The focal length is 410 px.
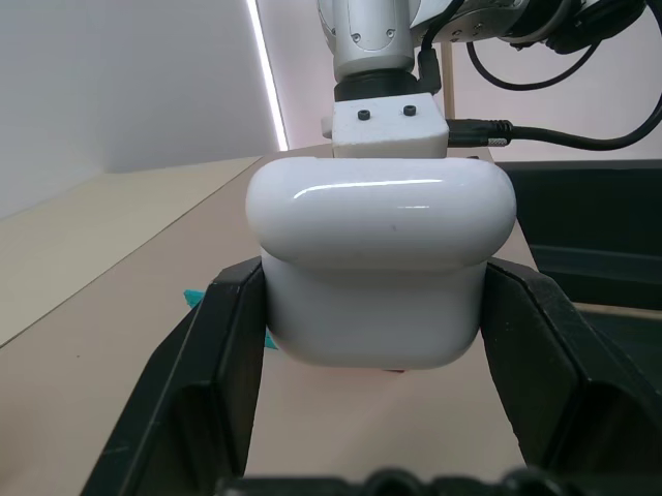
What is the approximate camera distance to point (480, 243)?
0.237ft

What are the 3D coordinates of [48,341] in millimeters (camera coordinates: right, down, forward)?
(-209, 68, 297)

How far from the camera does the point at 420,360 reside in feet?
0.297

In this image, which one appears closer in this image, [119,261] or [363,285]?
[363,285]

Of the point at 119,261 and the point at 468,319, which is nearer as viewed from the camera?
the point at 468,319

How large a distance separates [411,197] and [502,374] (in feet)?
0.131

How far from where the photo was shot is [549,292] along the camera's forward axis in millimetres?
72

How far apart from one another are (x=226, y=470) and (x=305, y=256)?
40 mm

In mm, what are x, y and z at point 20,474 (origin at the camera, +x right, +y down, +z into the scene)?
(-145, 105, 187)

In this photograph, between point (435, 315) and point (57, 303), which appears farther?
point (57, 303)

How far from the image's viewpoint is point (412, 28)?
21.5 centimetres

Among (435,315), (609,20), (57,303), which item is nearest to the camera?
(435,315)

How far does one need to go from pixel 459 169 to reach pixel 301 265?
1.38 inches

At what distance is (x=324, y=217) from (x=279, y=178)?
11 millimetres

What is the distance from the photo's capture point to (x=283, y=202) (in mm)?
73

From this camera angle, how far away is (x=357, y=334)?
0.089 metres

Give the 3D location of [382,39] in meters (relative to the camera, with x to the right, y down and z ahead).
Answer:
(0.025, -0.105, 0.200)

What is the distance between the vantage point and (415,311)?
0.284 feet

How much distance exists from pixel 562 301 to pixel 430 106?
0.103 metres

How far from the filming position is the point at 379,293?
3.37 inches

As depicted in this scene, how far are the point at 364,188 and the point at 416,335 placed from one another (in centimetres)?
3.6

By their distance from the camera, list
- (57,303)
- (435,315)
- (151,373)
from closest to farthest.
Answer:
1. (151,373)
2. (435,315)
3. (57,303)

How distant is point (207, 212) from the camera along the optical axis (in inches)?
20.24
